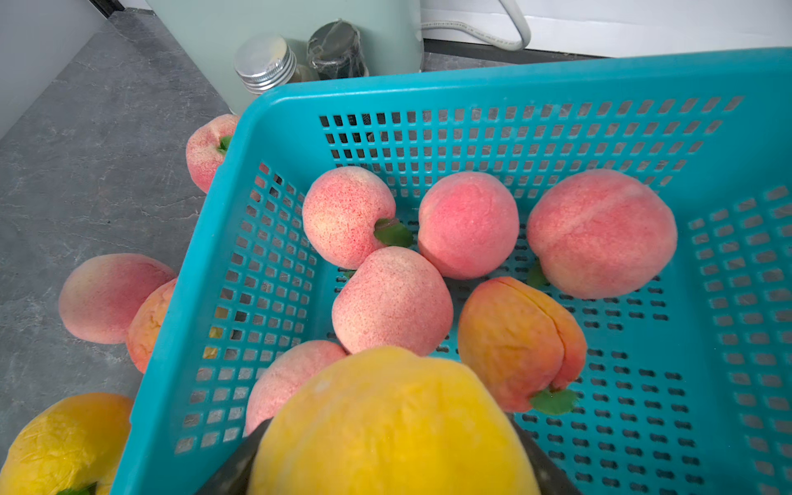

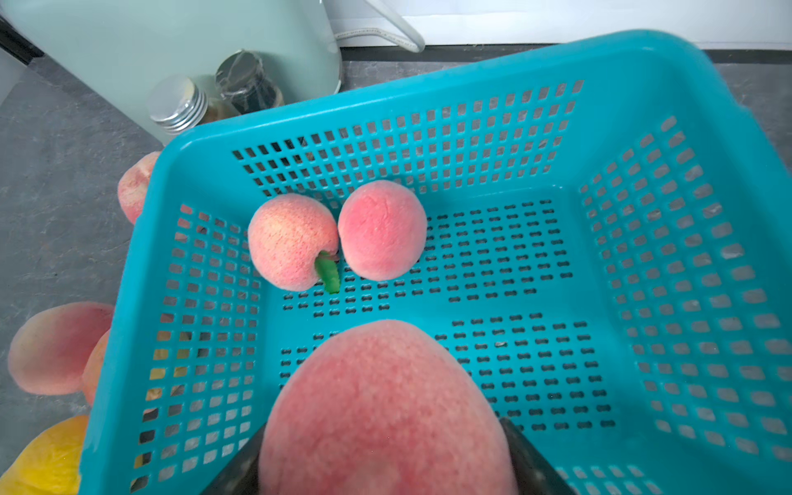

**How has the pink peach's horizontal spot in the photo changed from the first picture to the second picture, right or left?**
Left.

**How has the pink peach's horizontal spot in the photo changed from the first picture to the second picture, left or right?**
Left.

